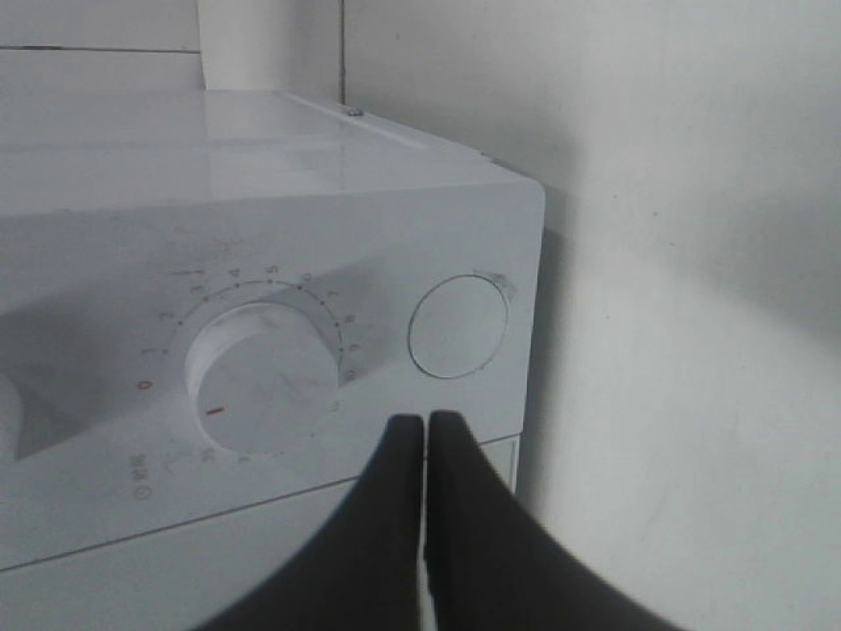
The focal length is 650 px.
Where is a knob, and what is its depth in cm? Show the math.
Pixel: (260, 364)
Edge pixels: (235, 310), (291, 449)
Size in pixels = sqrt((291 - 235)**2 + (449 - 310)**2) = 150 px
True size ~ 3.9 cm
Distance = focal length * true size / size in pixels = 650 * 3.9 / 150 = 16.9 cm
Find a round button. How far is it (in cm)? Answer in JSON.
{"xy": [460, 321], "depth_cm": 20.3}
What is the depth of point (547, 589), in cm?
6.6
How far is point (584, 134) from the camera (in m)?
0.210
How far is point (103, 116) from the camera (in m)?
0.285
